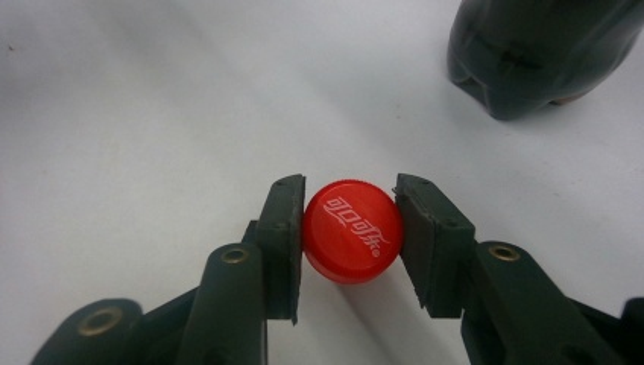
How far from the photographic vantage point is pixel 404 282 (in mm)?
119

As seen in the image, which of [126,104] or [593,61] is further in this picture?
[126,104]

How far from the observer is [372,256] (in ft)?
0.263

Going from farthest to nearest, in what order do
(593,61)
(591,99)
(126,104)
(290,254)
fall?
(126,104) > (591,99) > (593,61) > (290,254)

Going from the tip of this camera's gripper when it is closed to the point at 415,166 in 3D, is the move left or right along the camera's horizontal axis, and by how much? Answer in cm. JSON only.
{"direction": "right", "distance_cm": 3.0}

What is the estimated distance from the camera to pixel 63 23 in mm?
201

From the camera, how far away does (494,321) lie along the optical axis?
5.7 cm

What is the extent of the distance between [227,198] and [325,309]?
61 millimetres

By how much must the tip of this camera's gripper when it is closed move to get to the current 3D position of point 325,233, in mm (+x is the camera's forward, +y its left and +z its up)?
(-31, 8, -6)

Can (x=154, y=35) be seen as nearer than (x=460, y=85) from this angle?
No

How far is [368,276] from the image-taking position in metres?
0.080

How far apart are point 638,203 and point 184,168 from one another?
0.596ft

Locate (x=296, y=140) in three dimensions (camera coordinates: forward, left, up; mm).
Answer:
(148, 11, 19)

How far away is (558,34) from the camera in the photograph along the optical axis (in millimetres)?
104

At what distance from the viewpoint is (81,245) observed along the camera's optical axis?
0.139 meters

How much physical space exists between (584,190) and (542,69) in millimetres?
50

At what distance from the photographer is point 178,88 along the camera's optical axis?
0.168m

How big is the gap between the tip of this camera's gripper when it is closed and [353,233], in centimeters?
3.2

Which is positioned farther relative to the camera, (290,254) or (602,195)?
(602,195)

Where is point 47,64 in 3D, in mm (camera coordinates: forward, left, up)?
(187, 156, 67)

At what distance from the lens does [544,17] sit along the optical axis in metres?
0.102

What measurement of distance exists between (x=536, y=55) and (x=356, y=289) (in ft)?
0.336

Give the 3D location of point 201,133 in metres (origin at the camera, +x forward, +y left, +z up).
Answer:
(0.156, 0.057, 0.023)

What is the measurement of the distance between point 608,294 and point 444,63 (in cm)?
11.2

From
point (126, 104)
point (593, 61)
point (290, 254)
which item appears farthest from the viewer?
point (126, 104)

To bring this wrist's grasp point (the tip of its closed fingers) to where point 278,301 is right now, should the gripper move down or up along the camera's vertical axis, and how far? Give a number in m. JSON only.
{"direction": "down", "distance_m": 0.021}

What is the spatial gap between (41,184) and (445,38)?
0.206 metres
